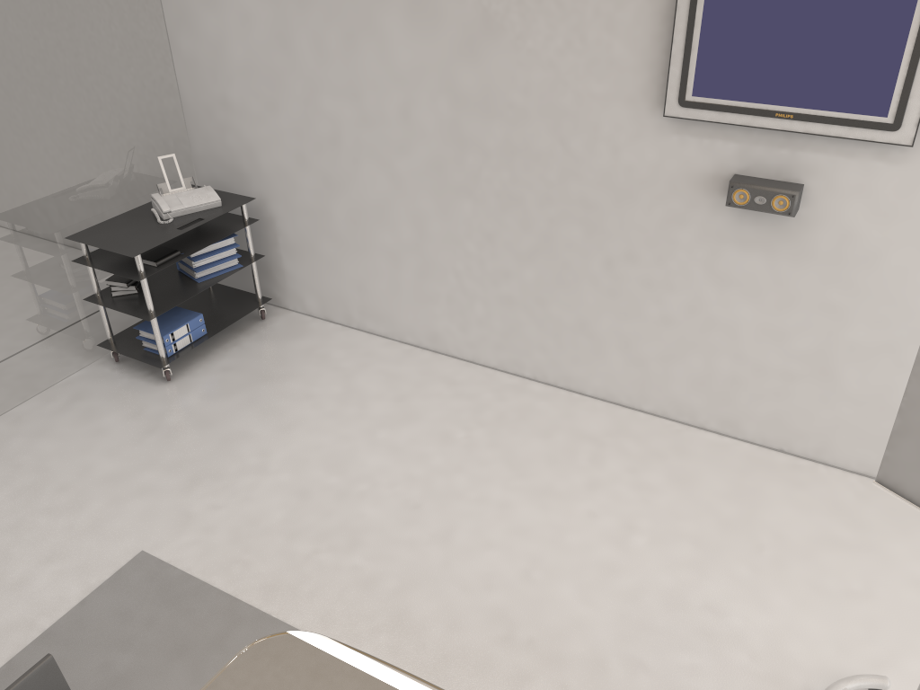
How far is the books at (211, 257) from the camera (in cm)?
504.6
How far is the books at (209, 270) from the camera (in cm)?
508.5
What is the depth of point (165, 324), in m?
4.875
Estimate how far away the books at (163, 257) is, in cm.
463.3
